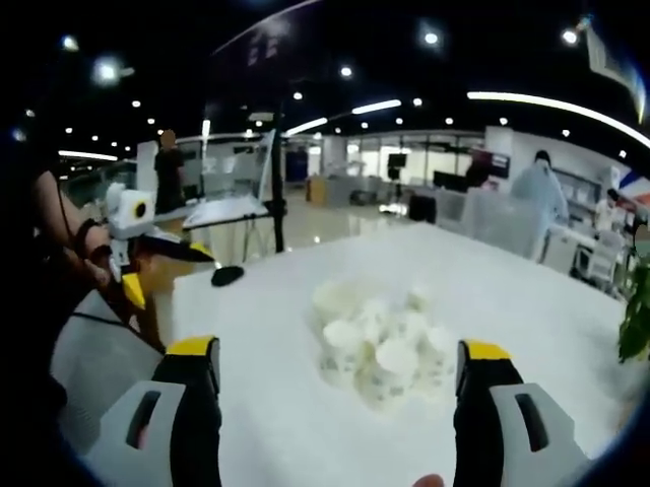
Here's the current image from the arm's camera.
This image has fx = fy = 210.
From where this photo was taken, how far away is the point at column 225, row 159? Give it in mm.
Measured from the camera, the point at column 225, row 159 is 4740 mm away.
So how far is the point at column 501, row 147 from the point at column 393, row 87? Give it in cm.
From the point at column 501, row 147 to the point at column 393, row 87 it is 266.0 cm.
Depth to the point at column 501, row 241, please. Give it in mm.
Measured from the camera, the point at column 501, row 241 is 824 mm away.
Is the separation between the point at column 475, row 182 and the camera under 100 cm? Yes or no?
no
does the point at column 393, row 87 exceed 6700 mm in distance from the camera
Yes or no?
no
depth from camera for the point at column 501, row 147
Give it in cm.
The distance from the camera to the point at column 501, row 147 is 331.1 cm.
